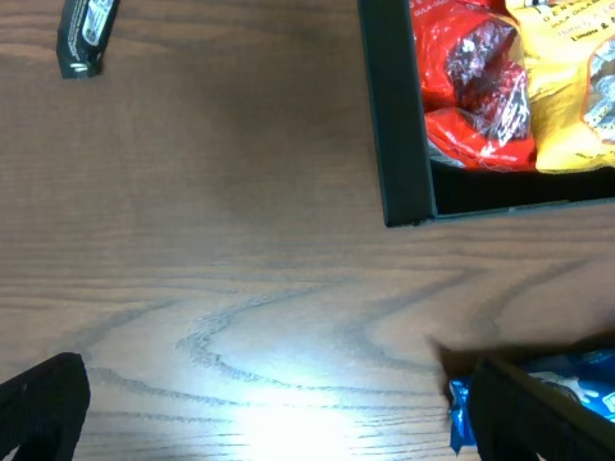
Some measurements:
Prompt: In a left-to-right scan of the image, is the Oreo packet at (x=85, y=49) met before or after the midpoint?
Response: before

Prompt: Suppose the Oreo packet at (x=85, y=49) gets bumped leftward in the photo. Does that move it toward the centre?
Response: no

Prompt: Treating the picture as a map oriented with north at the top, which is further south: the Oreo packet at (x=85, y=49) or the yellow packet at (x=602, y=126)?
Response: the yellow packet

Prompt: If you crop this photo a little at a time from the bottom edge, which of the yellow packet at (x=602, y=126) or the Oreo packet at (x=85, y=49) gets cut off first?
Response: the yellow packet

